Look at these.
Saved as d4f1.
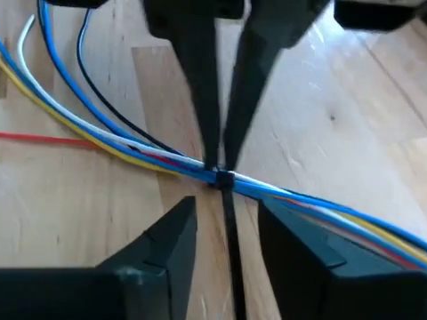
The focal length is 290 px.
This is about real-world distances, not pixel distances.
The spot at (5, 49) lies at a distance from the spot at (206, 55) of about 12.7cm.
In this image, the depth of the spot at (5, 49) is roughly 15.7cm.
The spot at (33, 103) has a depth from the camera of 14.3cm.
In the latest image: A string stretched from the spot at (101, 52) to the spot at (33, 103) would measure 5.1cm.
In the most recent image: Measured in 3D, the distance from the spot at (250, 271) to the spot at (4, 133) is 12.9cm.
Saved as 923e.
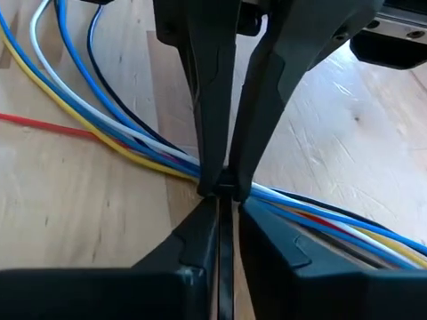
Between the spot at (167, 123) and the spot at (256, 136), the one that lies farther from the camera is the spot at (167, 123).
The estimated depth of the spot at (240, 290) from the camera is 10.1cm.
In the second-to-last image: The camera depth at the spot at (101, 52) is 17.0cm.
